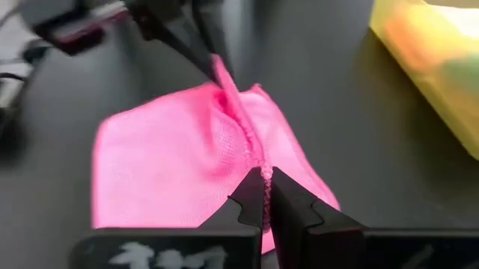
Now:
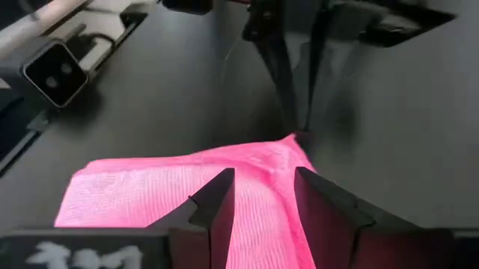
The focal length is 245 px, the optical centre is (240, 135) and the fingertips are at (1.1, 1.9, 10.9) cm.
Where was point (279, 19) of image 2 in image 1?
[154, 17]
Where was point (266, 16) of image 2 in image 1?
[144, 20]
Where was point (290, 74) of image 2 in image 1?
[189, 50]
